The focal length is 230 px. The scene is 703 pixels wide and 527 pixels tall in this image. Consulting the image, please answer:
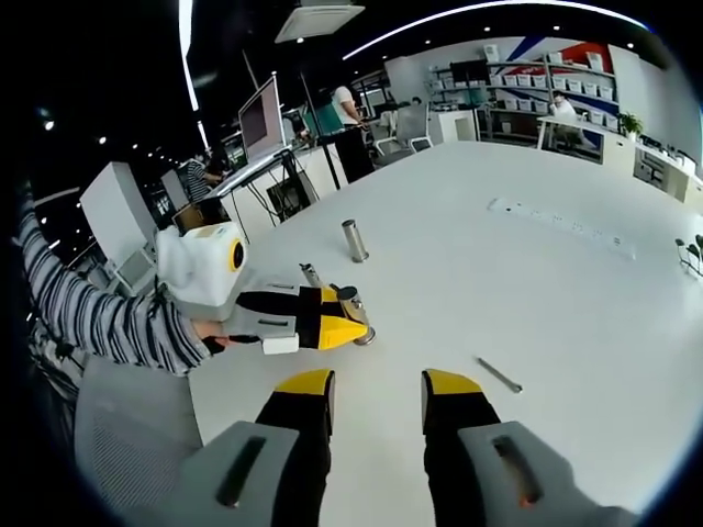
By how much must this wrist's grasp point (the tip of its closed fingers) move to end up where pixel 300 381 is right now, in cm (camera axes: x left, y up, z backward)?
(3.4, 1.1, 3.2)

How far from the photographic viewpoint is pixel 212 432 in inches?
6.86

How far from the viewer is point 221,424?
18.3 centimetres

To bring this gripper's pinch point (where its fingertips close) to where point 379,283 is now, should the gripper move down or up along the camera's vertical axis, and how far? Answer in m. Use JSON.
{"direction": "up", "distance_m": 0.042}

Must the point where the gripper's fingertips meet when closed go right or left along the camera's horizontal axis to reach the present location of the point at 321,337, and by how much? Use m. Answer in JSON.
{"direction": "left", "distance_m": 0.041}

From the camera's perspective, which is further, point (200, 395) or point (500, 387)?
point (200, 395)

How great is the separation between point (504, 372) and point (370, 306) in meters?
0.169

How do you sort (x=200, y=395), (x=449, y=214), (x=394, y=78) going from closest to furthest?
1. (x=200, y=395)
2. (x=449, y=214)
3. (x=394, y=78)

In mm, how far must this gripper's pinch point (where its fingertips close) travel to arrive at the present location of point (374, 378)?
88

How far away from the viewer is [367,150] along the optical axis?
89.96 inches

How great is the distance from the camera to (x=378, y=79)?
4470 mm

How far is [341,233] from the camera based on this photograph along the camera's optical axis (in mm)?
446

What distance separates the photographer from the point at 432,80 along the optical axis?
4160 mm

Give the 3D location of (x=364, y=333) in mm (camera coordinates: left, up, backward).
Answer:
(2, -59, -208)

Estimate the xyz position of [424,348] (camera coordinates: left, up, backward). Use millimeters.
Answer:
(-57, -78, -212)

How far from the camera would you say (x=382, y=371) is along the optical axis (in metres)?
0.206

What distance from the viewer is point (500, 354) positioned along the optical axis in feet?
0.592

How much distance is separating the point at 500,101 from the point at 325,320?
5.666 meters

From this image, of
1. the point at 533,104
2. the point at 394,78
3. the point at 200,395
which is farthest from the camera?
the point at 394,78

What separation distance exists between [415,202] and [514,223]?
0.691 feet

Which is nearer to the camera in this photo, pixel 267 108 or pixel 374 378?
pixel 374 378

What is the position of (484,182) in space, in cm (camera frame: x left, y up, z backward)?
(-28.1, 20.3, -47.2)

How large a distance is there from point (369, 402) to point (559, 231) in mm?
370

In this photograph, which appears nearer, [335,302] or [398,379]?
[398,379]

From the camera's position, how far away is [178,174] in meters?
3.284

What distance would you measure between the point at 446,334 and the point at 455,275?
8.9cm

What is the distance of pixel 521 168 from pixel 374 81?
600.8 centimetres
